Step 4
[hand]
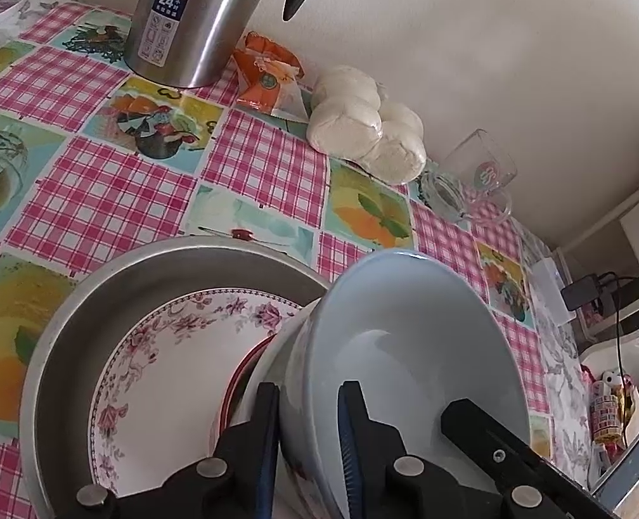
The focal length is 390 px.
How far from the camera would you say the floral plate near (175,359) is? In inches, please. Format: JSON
{"value_in": 7.9}
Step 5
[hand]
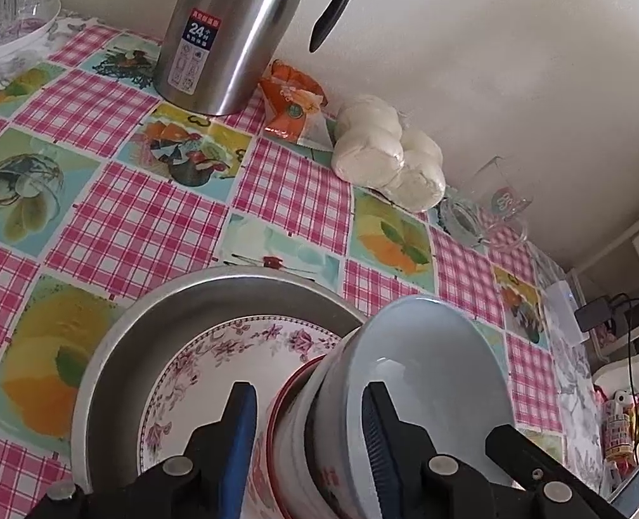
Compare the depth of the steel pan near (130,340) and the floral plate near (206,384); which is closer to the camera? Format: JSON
{"value": "steel pan"}
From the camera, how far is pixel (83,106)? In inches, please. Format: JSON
{"value_in": 12.9}
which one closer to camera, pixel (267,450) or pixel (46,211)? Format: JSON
{"value": "pixel (267,450)"}
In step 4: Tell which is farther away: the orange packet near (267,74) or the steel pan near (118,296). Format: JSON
{"value": "orange packet"}
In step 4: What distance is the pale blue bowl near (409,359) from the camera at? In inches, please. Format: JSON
{"value_in": 6.2}
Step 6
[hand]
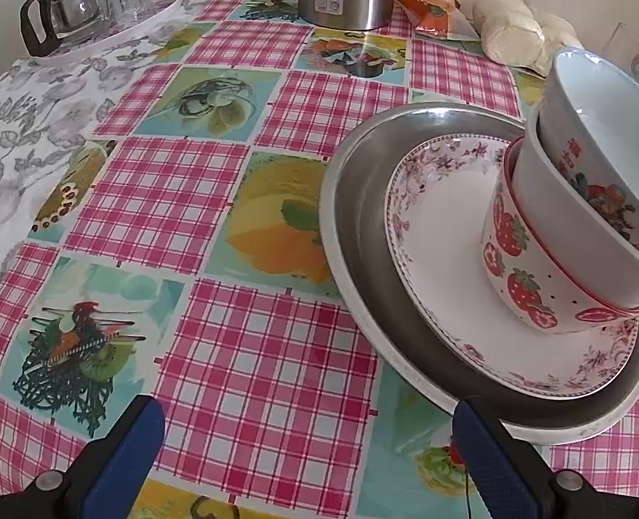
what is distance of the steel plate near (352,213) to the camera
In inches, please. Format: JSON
{"value_in": 7.7}
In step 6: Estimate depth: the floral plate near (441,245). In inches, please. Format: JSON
{"value_in": 8.6}
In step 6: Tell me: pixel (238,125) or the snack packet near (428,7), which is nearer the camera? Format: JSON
{"value": "pixel (238,125)"}
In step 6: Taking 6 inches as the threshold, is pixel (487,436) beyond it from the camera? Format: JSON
{"value": false}
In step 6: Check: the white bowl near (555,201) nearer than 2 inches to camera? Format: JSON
{"value": false}
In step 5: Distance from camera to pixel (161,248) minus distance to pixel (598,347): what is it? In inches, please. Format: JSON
{"value_in": -12.3}
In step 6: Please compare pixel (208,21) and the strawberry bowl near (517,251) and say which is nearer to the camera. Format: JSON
{"value": "strawberry bowl near (517,251)"}
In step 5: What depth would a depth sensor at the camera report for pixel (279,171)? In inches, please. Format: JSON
{"value_in": 16.1}
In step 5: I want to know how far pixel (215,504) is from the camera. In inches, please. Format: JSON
{"value_in": 2.4}
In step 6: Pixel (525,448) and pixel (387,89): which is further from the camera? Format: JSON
{"value": "pixel (387,89)"}
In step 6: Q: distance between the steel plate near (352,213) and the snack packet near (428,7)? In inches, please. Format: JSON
{"value_in": 15.0}
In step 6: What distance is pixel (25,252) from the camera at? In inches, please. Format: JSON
{"value_in": 10.0}
